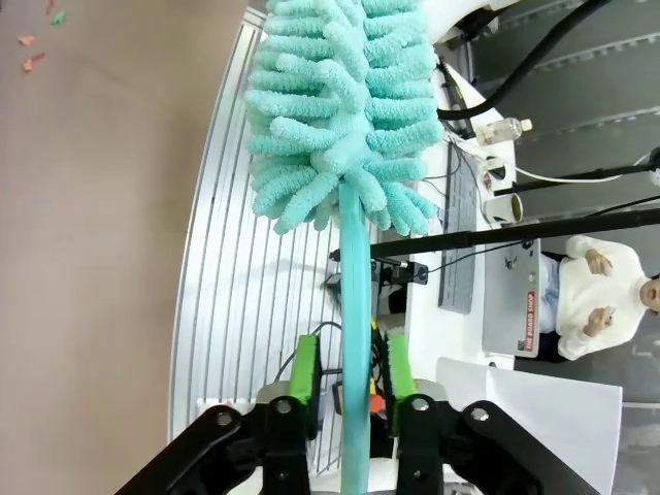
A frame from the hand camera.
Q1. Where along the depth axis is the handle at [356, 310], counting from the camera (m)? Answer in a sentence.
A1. I'd say 0.12 m.

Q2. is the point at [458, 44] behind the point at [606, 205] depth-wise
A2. yes

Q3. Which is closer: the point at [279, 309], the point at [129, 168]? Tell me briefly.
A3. Should be the point at [129, 168].

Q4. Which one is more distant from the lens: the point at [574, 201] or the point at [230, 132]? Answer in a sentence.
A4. The point at [574, 201] is further away.

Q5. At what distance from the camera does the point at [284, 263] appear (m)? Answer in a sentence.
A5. Its depth is about 0.73 m.

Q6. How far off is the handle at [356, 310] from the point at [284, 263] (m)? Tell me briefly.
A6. Estimated: 0.61 m.

